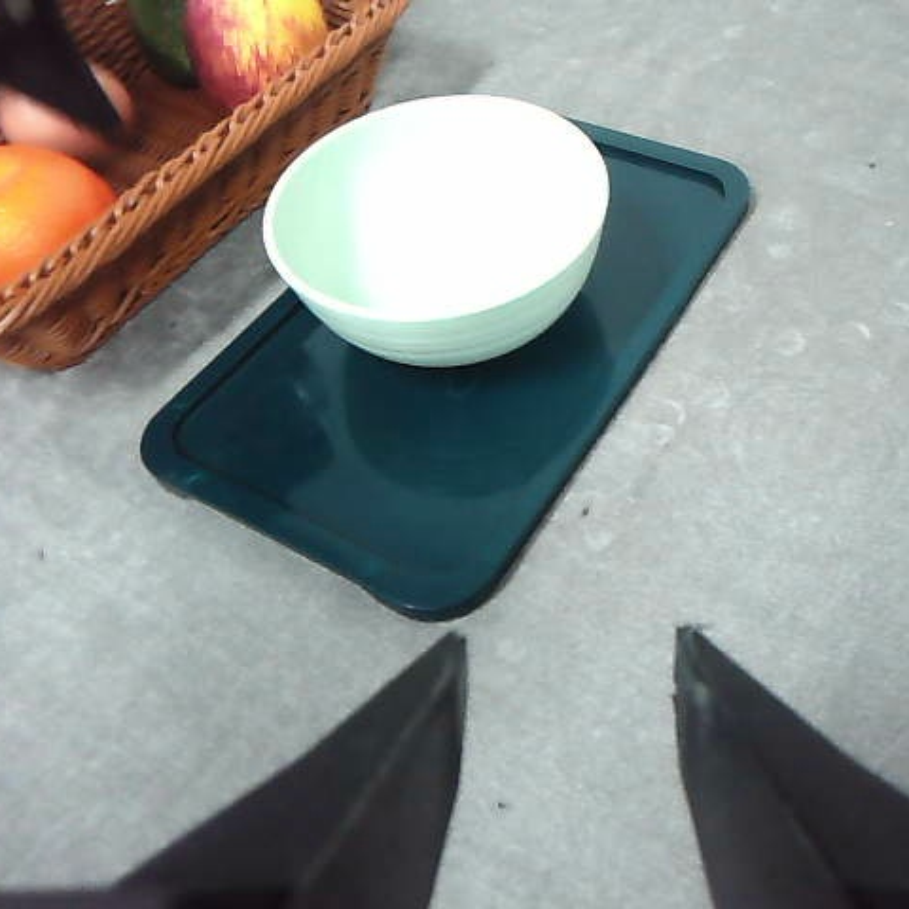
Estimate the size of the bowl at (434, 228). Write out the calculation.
Actual size ≈ 12.7 cm
Edges: (264, 230), (601, 230)
Size in pixels = 601 − 264 = 337 px
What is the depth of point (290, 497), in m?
0.328
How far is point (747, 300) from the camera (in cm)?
37.8
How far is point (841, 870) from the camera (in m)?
0.069
